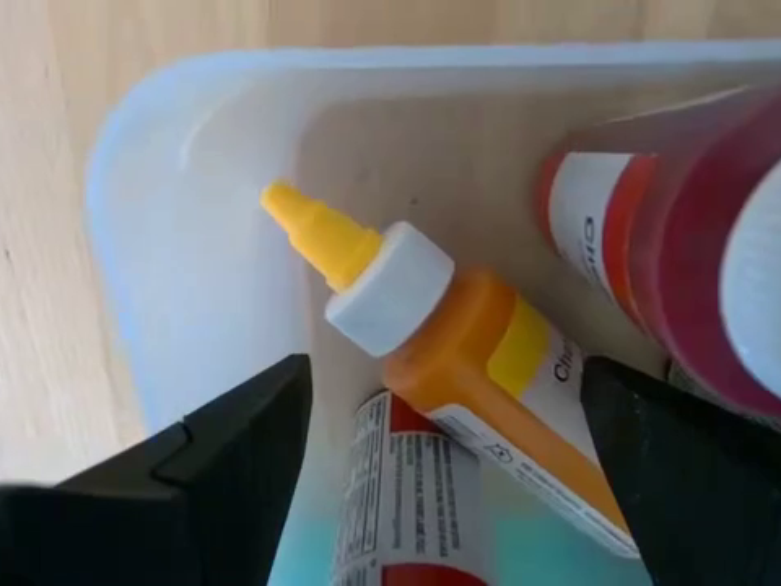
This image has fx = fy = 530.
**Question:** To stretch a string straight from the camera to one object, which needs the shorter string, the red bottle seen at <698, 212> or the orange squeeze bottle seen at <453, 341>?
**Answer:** The red bottle

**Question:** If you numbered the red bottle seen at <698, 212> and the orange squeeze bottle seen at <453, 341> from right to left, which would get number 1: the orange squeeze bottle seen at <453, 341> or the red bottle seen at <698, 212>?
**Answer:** The red bottle

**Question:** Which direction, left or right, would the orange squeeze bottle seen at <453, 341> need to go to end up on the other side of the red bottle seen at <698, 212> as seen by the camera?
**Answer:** Right

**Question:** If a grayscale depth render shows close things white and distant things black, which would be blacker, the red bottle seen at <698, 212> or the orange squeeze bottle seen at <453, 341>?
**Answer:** The orange squeeze bottle

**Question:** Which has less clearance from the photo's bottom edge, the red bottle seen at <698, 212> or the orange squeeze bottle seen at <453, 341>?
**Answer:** The orange squeeze bottle

